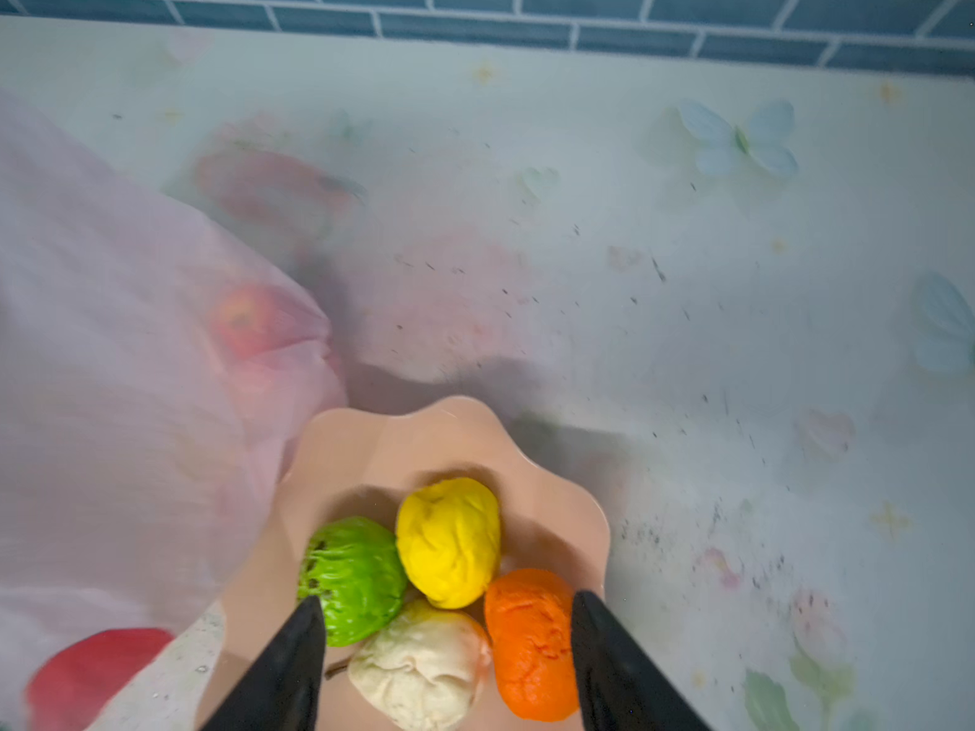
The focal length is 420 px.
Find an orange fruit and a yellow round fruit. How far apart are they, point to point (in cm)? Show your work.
Orange fruit: at (529, 598), depth ~ 22.4 cm
Yellow round fruit: at (447, 523), depth ~ 24.5 cm
Gap in the image plane ~ 5.3 cm
Depth gap = 24.5 - 22.4 = 2.1 cm
Straight-line distance = sqrt(gap in the image plane**2 + depth gap**2) = sqrt(5.3**2 + 2.1**2) = 5.7 cm
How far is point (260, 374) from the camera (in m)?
0.26
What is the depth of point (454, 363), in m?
0.35
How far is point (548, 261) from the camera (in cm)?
36.9
